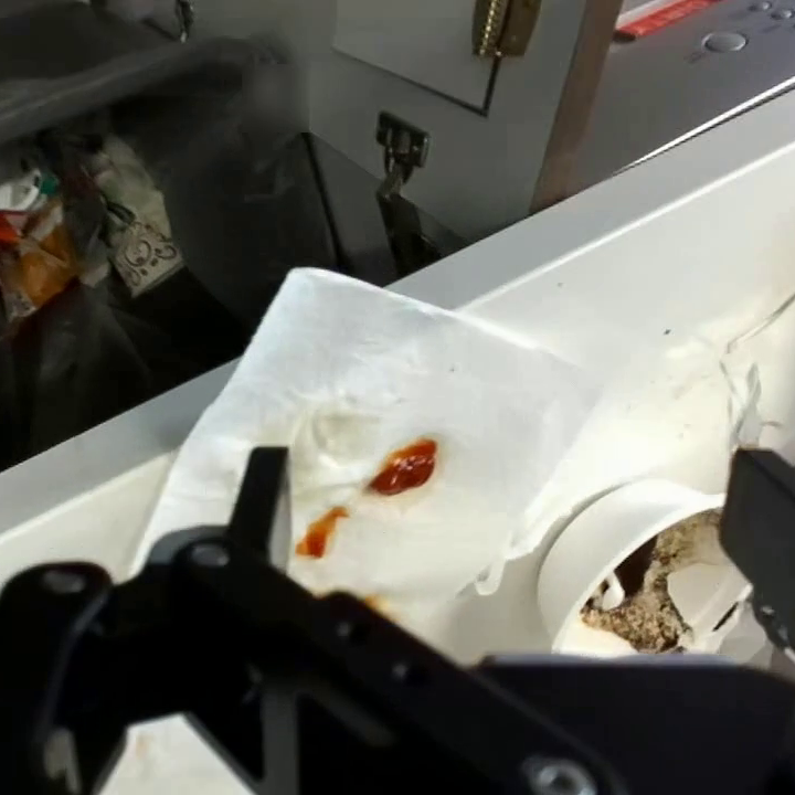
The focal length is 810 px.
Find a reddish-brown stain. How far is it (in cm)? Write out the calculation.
Location: (409, 467)
Edge pixels: (369, 487), (435, 454)
Apparent span = √((435 - 369)² + (487 - 454)²) = 74 px
Real span ≈ 3.5 cm
Depth = focal length × real span / apparent span = 810 × 3.5 / 74 = 38.3 cm
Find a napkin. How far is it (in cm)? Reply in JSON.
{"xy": [374, 377], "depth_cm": 33.9}
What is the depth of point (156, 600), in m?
0.11
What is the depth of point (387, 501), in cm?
38.4
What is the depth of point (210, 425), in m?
0.31
